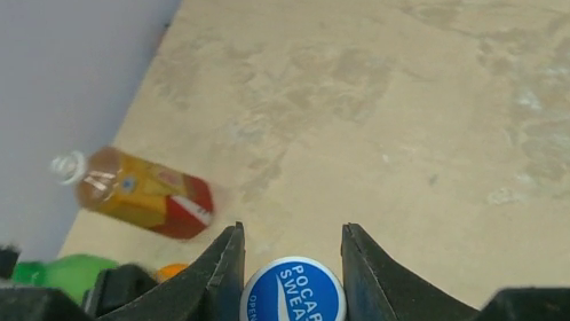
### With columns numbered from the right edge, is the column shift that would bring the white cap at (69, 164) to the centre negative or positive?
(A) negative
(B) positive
(A)

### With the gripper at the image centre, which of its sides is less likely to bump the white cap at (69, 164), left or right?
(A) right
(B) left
(A)

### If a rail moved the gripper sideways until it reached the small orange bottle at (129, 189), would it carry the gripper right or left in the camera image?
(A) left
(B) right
(A)

